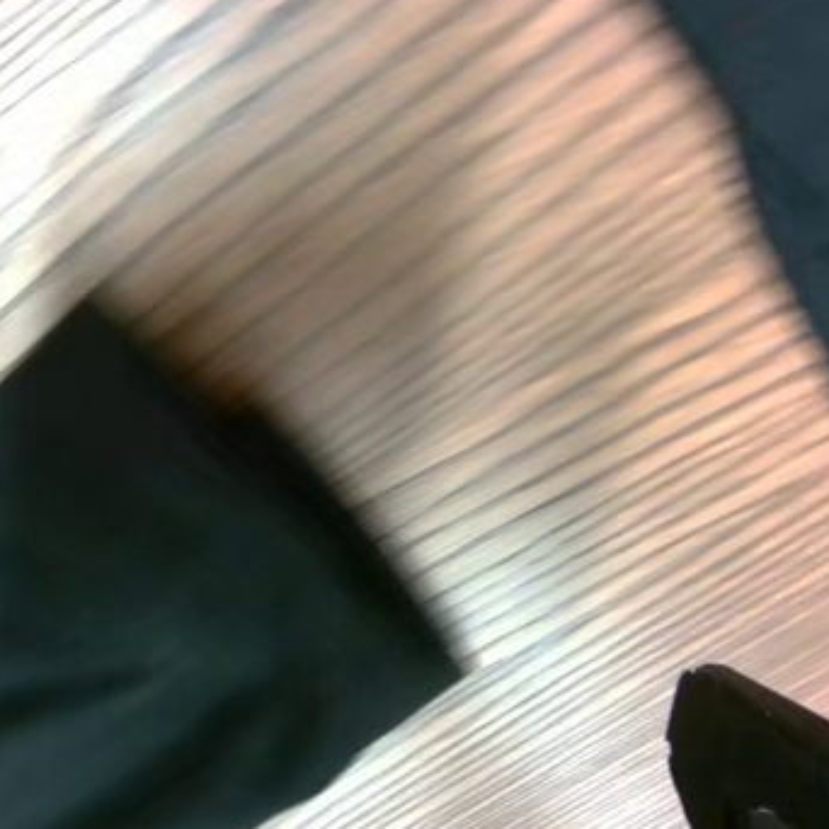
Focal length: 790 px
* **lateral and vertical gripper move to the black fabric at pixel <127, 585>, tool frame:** Left 0.048 m, down 0.061 m
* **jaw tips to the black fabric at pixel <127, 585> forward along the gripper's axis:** 0.105 m
